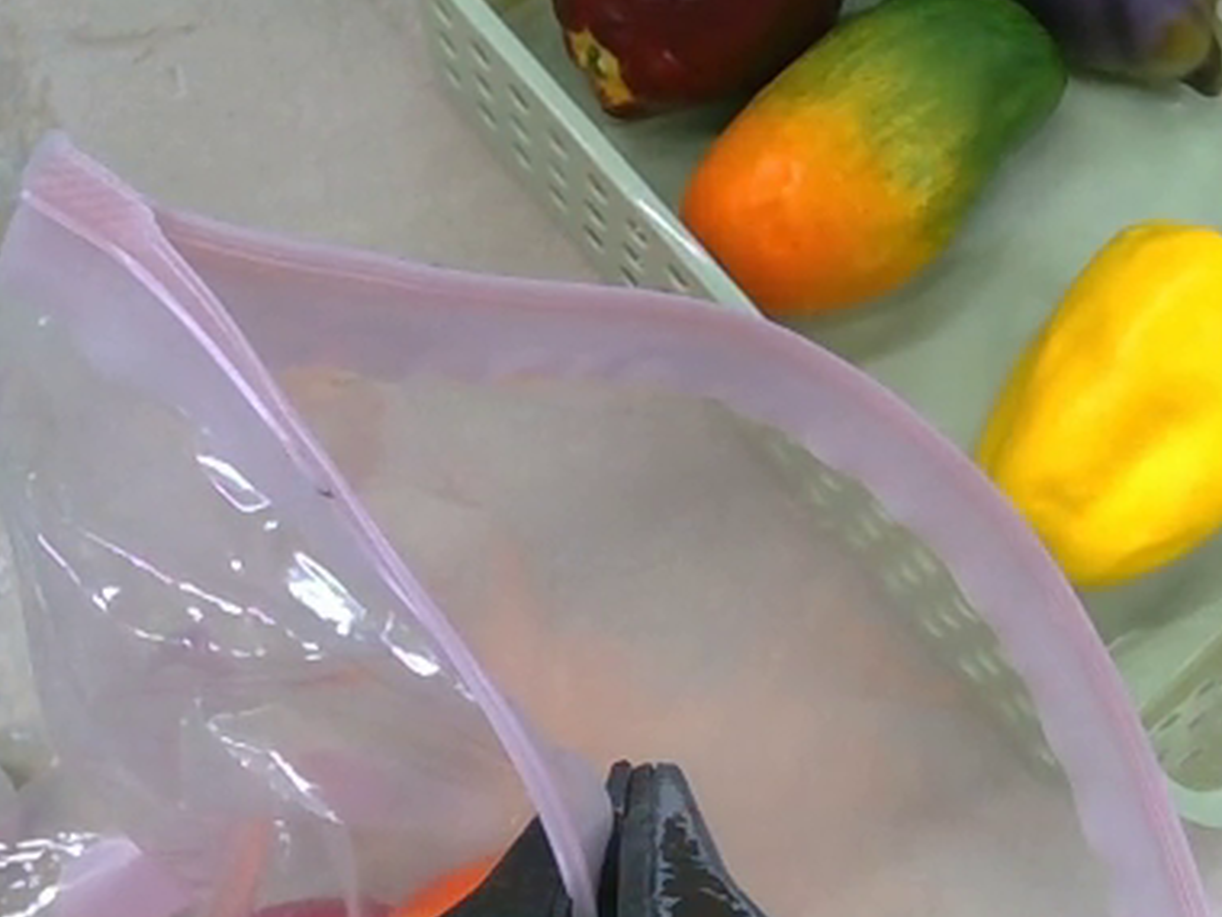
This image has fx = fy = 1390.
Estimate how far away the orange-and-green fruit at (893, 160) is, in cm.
34.9
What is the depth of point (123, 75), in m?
0.380
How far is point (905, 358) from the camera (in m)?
0.393
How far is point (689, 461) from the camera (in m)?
0.380
